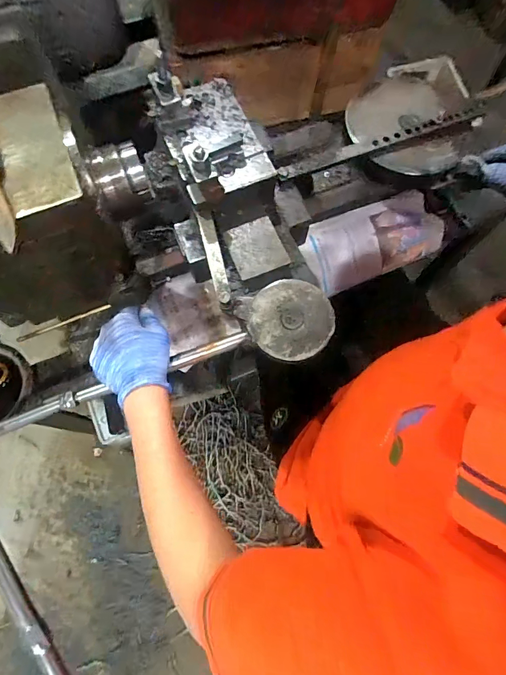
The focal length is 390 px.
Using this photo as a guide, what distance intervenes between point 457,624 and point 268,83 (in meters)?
0.772

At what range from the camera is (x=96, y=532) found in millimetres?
1195

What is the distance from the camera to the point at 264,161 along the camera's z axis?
1.634 feet

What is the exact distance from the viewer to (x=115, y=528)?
1.207 m

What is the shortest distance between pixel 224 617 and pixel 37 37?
2.380 feet

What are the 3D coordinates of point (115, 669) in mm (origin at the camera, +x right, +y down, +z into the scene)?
(-383, 919, 1093)

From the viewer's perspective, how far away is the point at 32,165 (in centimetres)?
36.9

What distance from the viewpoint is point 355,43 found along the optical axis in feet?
2.120

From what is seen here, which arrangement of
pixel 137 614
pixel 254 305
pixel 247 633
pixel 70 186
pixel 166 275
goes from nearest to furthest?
1. pixel 247 633
2. pixel 70 186
3. pixel 254 305
4. pixel 166 275
5. pixel 137 614

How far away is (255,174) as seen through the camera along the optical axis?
48.9cm

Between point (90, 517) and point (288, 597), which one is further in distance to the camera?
point (90, 517)

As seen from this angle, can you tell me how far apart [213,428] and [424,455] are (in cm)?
107.4

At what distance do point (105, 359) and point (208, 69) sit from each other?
0.511 m

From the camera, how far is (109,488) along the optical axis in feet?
4.117

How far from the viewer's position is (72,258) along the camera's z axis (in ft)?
1.651

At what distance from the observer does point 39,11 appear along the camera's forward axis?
0.536 metres

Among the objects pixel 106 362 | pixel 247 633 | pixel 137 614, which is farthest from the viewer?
pixel 137 614

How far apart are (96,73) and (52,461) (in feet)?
3.694

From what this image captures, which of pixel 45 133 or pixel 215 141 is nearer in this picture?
pixel 45 133

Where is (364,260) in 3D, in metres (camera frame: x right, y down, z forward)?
(0.190, -0.130, 0.664)

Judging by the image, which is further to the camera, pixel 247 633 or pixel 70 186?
pixel 70 186

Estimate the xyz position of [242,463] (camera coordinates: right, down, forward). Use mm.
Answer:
(-34, 389, 1215)

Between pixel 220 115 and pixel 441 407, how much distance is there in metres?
0.473
